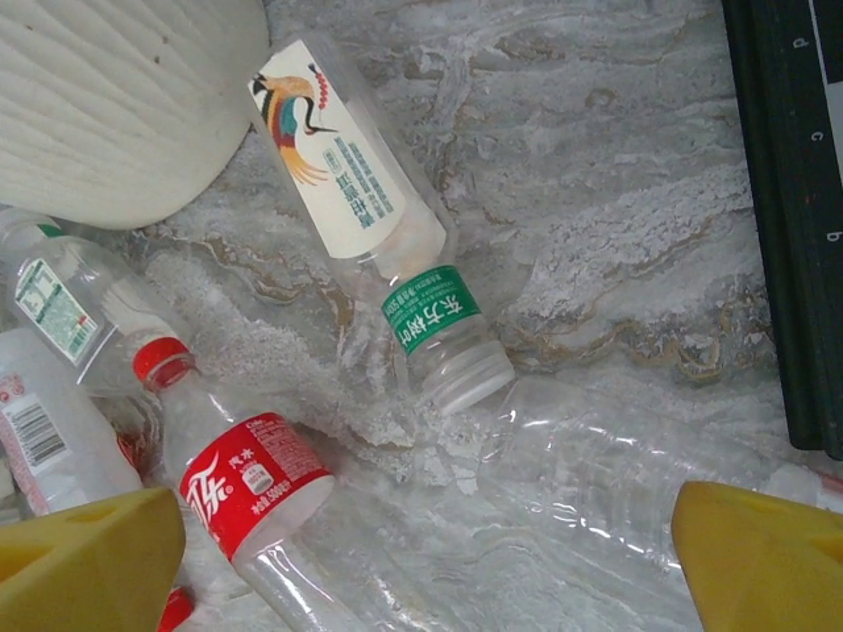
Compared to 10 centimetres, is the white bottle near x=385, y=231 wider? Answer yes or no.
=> no
